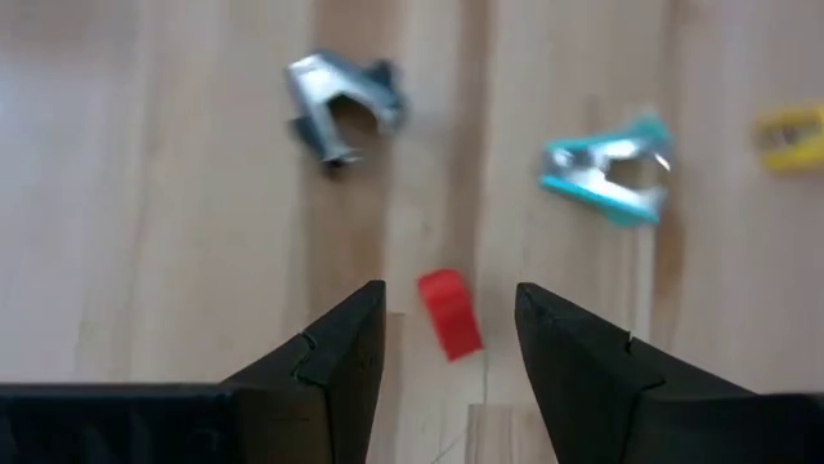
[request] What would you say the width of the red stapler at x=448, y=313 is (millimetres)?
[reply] About 19 millimetres.
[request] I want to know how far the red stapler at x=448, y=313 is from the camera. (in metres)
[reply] About 0.18 metres.
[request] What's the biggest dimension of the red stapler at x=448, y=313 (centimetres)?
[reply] About 4 centimetres.
